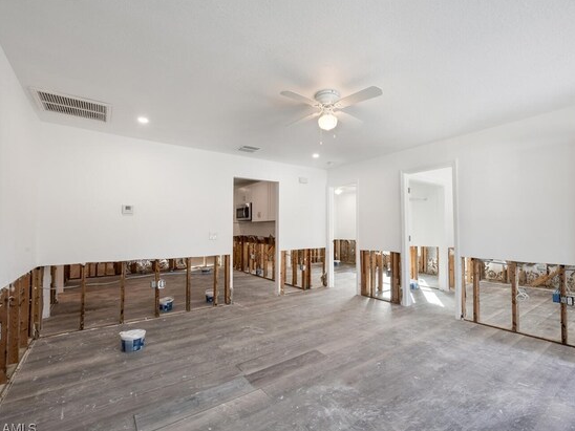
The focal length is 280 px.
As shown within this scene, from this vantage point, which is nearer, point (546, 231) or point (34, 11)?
point (34, 11)

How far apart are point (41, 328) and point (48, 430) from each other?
240 cm

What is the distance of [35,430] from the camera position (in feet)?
6.21

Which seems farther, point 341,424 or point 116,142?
point 116,142

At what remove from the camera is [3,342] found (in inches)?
97.0

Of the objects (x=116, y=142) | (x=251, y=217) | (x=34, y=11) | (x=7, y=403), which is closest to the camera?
(x=34, y=11)

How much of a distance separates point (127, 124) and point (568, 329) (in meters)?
6.16

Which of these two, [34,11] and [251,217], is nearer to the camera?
[34,11]

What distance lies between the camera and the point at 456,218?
3833mm

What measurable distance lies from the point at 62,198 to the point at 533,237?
5.93m

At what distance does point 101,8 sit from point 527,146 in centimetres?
431

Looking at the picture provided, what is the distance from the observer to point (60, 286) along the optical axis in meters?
5.45

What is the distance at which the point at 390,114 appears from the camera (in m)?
3.15

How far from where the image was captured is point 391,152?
476cm

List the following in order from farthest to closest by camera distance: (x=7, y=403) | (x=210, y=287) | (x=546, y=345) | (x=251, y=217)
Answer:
1. (x=251, y=217)
2. (x=210, y=287)
3. (x=546, y=345)
4. (x=7, y=403)

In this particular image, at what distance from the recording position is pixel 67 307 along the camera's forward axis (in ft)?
15.4

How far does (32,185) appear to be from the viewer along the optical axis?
3.33 meters

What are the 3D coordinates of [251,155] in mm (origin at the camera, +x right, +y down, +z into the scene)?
(-648, -1101, 5117)

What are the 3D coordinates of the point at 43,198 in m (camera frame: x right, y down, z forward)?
(-3.08, -0.21, 3.65)

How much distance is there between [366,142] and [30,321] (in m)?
4.95

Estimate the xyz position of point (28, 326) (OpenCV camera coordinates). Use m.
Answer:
(-3.00, 1.30, 3.34)

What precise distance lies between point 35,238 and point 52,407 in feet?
7.35

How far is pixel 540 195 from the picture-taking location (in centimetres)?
309
